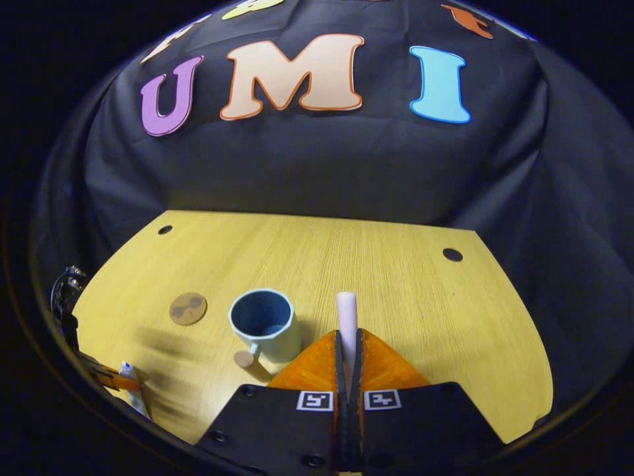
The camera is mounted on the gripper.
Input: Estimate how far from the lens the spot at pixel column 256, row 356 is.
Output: approximately 185 millimeters
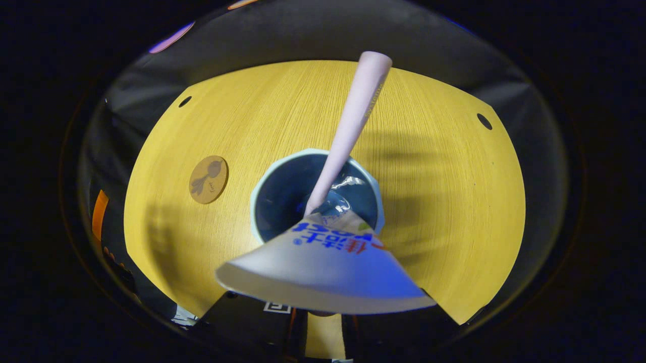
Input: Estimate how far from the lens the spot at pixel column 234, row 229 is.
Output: approximately 179 millimeters
